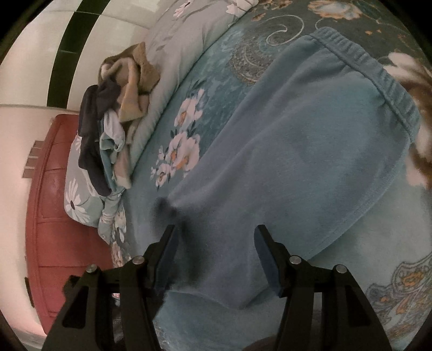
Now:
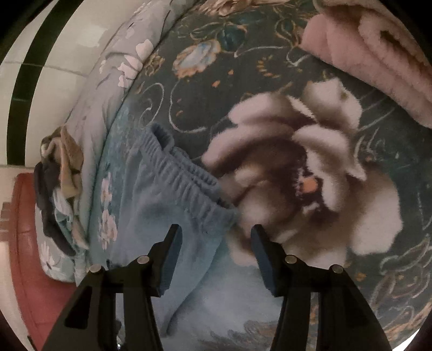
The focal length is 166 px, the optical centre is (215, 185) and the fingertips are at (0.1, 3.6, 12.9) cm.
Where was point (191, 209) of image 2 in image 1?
[398, 102]
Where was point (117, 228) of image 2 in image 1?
[201, 151]
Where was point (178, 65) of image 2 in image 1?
[316, 8]
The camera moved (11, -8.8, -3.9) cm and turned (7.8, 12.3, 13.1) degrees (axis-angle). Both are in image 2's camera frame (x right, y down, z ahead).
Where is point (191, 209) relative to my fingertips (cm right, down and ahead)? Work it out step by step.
Same point in image 1: (398, 102)
Lens distortion: too large to triangulate
Estimated depth ≈ 12.5 cm
Right of the camera = (x − centre x) × depth / focal length = (191 − 215) × 12.5 / 166 = -1.8 cm
Down from the camera = (y − centre y) × depth / focal length = (209 − 185) × 12.5 / 166 = 1.8 cm
Offset = (right, down, depth) − fingertips = (-1.8, 1.8, 12.5) − (0.1, 3.6, 12.9) = (-1.9, -1.8, -0.4) cm
Is that point where the fingertips would close? no
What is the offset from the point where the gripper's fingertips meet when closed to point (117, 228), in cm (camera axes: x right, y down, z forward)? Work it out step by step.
Same point in image 1: (201, 151)
Lens distortion: too large to triangulate
Estimated depth ≈ 27.5 cm
Right of the camera ≈ -19.2 cm
Down from the camera ≈ 8.4 cm
Offset = (right, down, depth) − fingertips = (-19.2, 8.4, 27.5) − (0.1, 3.6, 12.9) = (-19.3, 4.8, 14.6) cm
Is that point where the fingertips would close? no
